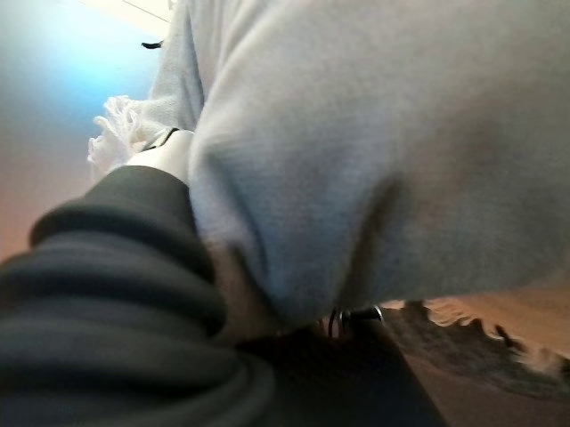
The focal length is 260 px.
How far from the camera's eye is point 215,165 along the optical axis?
68mm

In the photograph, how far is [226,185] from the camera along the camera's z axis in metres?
0.068

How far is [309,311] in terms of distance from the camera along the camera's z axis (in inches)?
3.01

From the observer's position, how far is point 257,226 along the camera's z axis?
69mm

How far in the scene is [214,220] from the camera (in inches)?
2.73

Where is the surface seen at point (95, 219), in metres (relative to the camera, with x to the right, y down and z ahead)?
(-0.034, 0.000, 0.054)

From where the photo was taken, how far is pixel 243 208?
69 millimetres

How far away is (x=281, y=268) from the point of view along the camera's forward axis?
7.2 cm

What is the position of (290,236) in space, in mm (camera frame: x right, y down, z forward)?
(7, 4, 68)

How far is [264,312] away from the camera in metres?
0.078

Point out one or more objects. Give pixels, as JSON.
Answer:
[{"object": "cushion", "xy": [373, 132]}]
